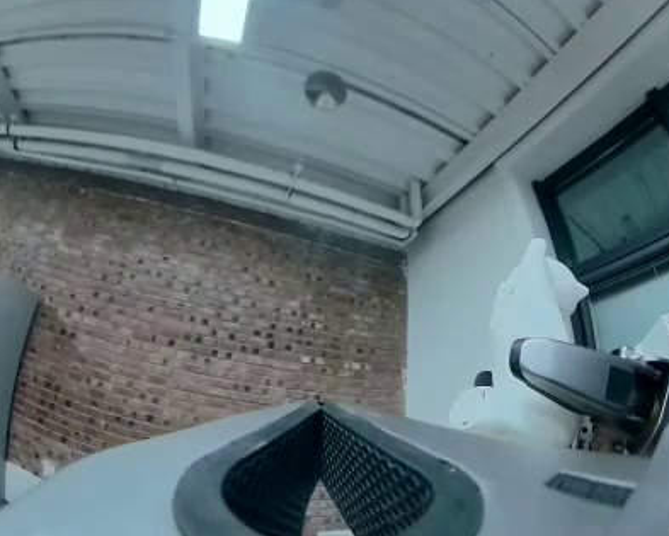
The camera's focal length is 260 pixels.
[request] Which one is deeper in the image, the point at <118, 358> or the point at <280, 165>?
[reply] point at <280, 165>
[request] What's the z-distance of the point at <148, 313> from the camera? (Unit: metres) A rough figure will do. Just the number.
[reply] 1.3
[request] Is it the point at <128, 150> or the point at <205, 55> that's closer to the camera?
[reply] point at <205, 55>
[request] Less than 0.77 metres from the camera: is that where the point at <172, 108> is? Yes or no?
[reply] No.
